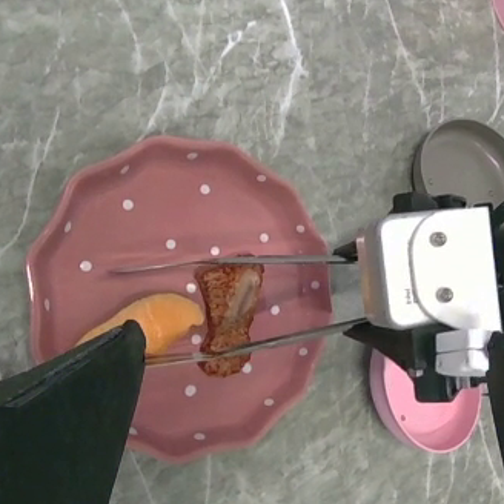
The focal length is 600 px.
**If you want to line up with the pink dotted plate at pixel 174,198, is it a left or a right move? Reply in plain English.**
With respect to the fingers, the pink dotted plate at pixel 174,198 is located on the left.

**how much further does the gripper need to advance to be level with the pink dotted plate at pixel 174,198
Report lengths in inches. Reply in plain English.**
Counting only the direction the gripper points, the pink dotted plate at pixel 174,198 is ahead of the jaw tips by 7.6 inches.

